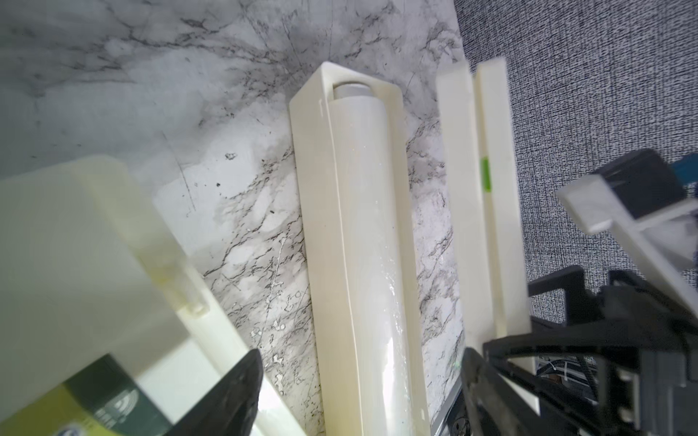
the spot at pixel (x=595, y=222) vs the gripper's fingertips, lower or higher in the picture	Higher
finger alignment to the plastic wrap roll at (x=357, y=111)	Right by 0.1 cm; up by 7.5 cm
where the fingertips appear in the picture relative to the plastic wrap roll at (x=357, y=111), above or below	Below
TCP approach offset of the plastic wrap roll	13.9 cm
